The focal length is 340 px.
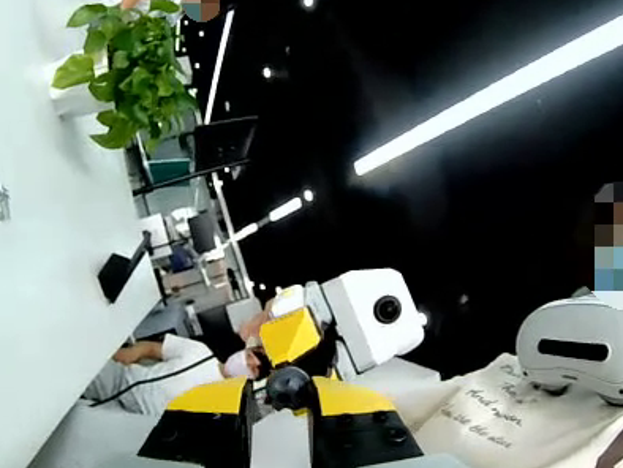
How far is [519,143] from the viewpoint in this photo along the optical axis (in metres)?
1.94

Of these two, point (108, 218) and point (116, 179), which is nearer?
point (108, 218)

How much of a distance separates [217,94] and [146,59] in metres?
4.80

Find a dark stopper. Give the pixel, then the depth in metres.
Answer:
(286, 384), 0.122 metres

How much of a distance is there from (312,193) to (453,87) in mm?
2173

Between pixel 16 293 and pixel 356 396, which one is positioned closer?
pixel 356 396

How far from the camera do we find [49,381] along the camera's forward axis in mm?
245

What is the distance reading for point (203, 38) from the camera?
14.881ft

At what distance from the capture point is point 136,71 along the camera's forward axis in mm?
497

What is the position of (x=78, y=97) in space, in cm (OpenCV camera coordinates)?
(-43.2, -26.4, 47.8)

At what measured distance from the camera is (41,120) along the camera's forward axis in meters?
0.40

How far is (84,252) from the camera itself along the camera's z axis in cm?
52.5

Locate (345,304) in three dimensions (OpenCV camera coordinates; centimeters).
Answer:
(2.7, 5.4, 25.1)

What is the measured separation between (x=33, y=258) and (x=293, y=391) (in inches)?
14.93

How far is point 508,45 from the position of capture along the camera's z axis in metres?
1.69

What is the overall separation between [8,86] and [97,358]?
17.12 inches

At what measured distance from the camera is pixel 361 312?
248 mm

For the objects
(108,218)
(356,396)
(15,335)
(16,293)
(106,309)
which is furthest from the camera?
(108,218)
